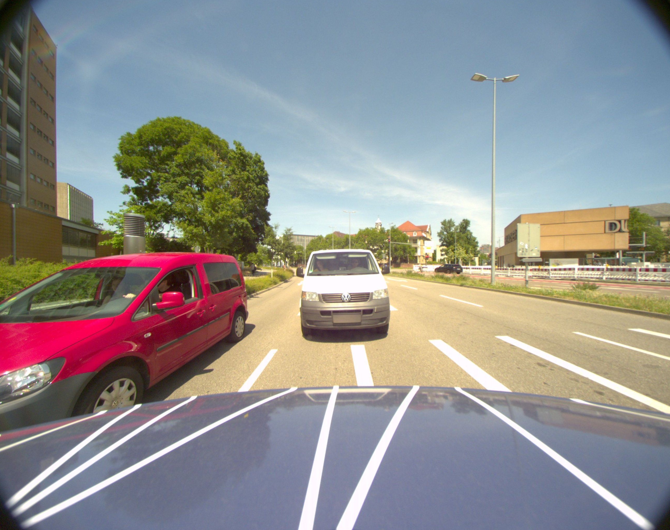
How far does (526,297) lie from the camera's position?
31.8 feet

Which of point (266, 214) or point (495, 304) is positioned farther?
point (266, 214)

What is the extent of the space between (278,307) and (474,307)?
7324mm

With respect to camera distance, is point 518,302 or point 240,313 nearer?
point 240,313

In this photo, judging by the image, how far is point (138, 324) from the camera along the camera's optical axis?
2.59 meters

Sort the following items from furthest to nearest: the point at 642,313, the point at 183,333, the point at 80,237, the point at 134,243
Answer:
1. the point at 80,237
2. the point at 134,243
3. the point at 642,313
4. the point at 183,333

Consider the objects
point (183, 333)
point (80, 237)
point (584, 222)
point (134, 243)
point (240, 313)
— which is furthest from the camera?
point (584, 222)

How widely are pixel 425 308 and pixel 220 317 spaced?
7.01 meters

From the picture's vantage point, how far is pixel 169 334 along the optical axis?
2.93m

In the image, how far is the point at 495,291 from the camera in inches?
464

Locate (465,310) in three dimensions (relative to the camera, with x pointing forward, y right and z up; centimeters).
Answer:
(803, 444, -154)

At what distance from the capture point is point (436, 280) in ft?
61.7

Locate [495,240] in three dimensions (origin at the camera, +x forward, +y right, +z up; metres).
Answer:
(13.55, 9.19, 1.41)

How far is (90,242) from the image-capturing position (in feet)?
74.3

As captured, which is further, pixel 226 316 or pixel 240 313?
pixel 240 313

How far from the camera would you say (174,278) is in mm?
3289

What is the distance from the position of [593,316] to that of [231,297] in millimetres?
9623

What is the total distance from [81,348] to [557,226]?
38924 mm

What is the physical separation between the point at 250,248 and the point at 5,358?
34.0 meters

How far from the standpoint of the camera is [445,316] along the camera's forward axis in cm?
728

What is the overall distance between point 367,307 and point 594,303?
338 inches

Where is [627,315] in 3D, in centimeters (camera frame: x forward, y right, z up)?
(631, 787, -136)

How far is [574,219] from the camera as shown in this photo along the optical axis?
2729 cm
